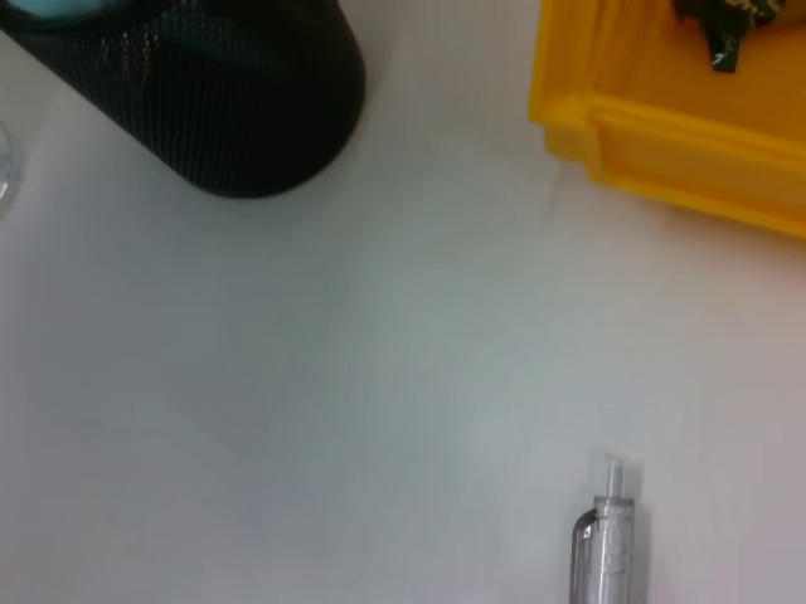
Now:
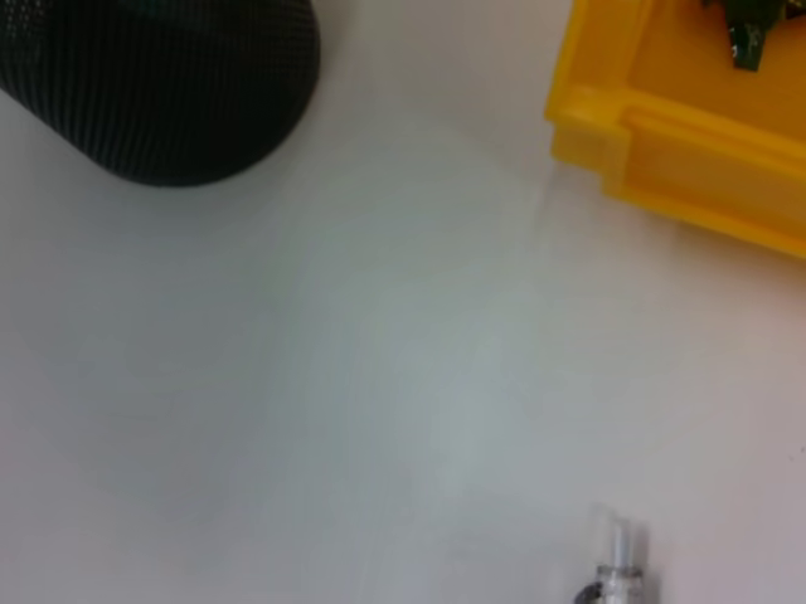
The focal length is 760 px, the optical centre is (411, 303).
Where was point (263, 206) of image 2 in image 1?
[321, 211]
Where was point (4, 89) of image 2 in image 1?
[119, 124]
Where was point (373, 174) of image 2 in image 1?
[409, 180]
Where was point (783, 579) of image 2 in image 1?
[767, 507]
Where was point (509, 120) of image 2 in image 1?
[522, 129]
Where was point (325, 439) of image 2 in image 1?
[374, 398]
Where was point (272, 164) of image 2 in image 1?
[327, 176]
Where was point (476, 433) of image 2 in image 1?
[498, 390]
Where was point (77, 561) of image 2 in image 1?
[178, 500]
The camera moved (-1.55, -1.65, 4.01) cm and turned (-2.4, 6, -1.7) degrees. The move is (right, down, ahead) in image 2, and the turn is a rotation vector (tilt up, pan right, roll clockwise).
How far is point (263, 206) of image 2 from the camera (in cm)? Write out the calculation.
In image 1: (321, 211)
Lens distortion: small
Without the rotation = (321, 211) rotated by (2.4, -6, 1.7) degrees = (242, 173)
Parallax in y = 173 - 206 = -33 px
Pixels from centre = 173 - 303 = -130 px
Depth = (focal length · move down - pixels from centre · move ahead) / parallax = (760 · (-1.65) - (-130) · 4.01) / (-33) = (-1254 - (-521.3)) / (-33) = -732.7 / (-33) = 22.2 cm
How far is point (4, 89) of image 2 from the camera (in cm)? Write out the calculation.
In image 1: (119, 124)
Lens distortion: small
Without the rotation = (119, 124) rotated by (2.4, -6, 1.7) degrees = (26, 70)
Parallax in x = 26 - 4 = 22 px
Pixels from centre = 26 - 411 = -385 px
Depth = (focal length · move right - pixels from centre · move ahead) / parallax = (760 · (-1.55) - (-385) · 4.01) / 22 = (-1178 - (-1543.85)) / 22 = 365.85 / 22 = 16.6 cm
